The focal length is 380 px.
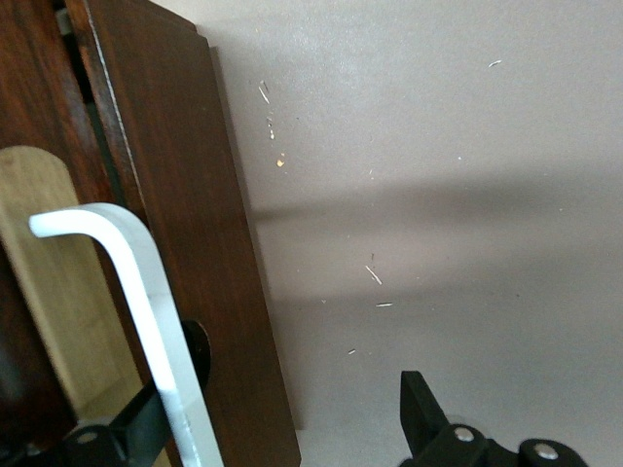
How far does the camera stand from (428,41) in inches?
8.56

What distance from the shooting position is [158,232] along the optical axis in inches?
6.43

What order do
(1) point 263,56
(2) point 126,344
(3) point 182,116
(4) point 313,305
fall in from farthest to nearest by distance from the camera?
(4) point 313,305 > (1) point 263,56 > (3) point 182,116 > (2) point 126,344

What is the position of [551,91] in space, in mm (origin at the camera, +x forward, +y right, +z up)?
(213, 135, 83)

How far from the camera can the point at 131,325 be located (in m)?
0.152

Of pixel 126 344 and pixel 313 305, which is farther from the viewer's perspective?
pixel 313 305

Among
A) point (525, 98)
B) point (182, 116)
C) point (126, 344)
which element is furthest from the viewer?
point (525, 98)

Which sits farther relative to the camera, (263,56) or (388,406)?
(388,406)

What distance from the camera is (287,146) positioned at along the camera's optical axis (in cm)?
25.2

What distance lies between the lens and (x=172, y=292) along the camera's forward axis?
168 millimetres

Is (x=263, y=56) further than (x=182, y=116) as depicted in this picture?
Yes

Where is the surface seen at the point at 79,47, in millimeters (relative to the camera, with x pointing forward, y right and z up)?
(141, -88, 72)

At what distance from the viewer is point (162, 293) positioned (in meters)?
0.120

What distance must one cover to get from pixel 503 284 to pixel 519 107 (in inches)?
4.42

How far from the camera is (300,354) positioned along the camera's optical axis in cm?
29.8

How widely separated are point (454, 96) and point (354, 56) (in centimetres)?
6.4

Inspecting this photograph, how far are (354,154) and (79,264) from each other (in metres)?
0.170

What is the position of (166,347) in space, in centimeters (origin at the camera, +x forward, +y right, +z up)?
(12.1, -4.7, -3.5)

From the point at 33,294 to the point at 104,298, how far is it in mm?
26

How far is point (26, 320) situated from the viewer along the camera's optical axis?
11.5 centimetres

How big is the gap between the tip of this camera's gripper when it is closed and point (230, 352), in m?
0.063

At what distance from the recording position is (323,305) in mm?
281

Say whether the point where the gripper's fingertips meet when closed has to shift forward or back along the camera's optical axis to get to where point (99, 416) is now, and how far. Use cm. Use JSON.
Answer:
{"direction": "back", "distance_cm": 3.5}

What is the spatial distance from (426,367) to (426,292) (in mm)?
61

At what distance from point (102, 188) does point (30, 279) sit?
0.152 feet

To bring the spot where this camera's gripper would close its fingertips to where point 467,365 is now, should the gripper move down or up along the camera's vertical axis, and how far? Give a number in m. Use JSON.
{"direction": "down", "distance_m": 0.031}

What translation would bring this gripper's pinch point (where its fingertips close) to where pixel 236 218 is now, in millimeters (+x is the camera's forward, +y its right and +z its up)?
(82, -41, 75)
